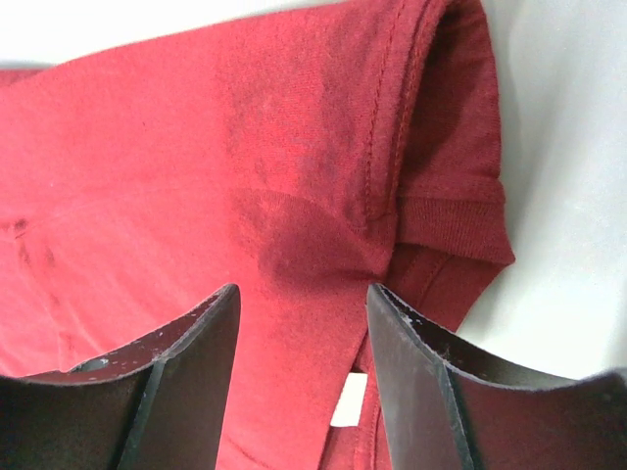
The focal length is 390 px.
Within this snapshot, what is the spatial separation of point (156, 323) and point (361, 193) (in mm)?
141

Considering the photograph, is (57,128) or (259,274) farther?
(57,128)

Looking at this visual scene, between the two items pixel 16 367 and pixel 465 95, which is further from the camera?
pixel 16 367

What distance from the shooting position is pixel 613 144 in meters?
0.105

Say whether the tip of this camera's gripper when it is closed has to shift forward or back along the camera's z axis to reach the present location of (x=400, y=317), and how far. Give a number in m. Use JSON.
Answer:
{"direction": "back", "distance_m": 0.043}

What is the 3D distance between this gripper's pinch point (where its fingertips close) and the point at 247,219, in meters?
0.037

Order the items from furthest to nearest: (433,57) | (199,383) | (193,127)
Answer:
(193,127)
(433,57)
(199,383)

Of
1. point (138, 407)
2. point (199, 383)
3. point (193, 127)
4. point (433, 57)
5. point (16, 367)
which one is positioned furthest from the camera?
point (16, 367)

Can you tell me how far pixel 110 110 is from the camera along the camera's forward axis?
174mm

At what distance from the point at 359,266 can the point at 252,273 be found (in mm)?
48

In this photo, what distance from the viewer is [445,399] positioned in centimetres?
6.8

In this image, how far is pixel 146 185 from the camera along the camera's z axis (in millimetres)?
178

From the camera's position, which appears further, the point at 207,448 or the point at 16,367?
the point at 16,367

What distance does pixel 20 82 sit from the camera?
187 millimetres

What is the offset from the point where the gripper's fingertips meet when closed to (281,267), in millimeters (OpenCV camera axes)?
(-9, -8, 8)

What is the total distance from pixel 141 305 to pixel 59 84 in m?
0.117

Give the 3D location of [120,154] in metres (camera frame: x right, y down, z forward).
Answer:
(-0.091, -0.040, 0.180)

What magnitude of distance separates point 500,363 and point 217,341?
7.3 centimetres

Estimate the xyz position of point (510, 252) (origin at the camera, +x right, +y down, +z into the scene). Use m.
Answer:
(0.064, 0.004, 0.124)

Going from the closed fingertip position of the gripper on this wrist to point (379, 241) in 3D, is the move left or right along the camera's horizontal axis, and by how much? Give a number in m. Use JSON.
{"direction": "right", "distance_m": 0.027}

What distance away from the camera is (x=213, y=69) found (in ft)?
0.476

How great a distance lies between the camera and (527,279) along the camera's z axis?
127mm

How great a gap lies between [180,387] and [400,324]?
56 mm

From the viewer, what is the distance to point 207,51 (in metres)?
0.144

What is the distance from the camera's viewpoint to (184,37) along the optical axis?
14.7 centimetres

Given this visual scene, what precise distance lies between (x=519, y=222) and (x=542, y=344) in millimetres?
45

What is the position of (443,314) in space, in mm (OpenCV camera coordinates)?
(48, 28, 141)
